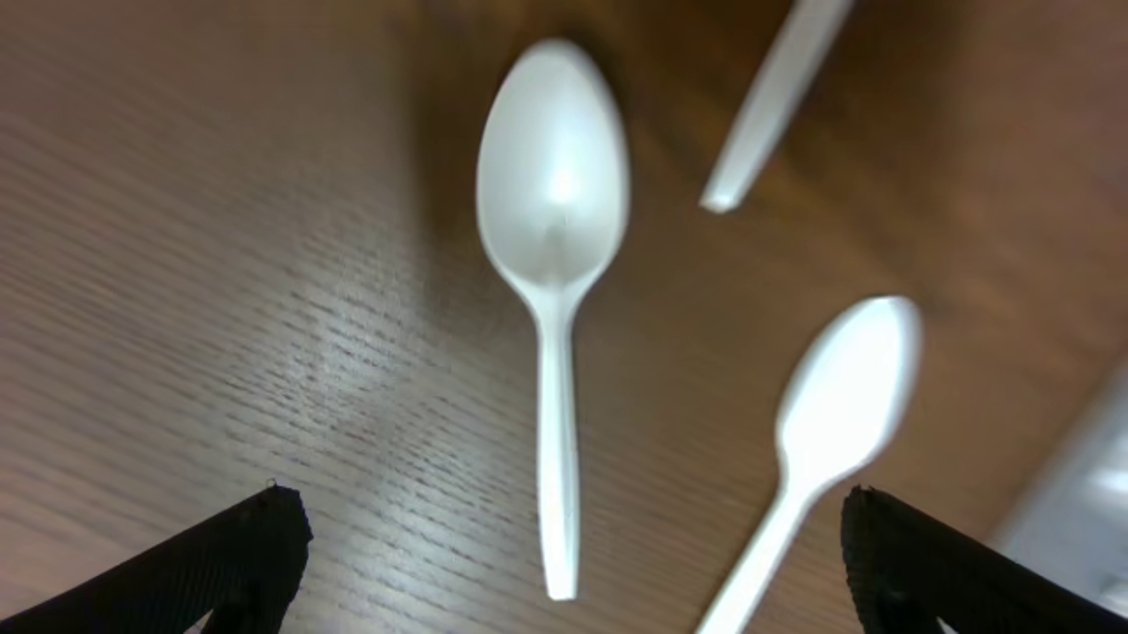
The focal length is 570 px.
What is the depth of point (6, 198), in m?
0.142
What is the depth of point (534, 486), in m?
0.181
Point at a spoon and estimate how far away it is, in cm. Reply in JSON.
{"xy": [554, 184], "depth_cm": 14.9}
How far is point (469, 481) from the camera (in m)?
0.178
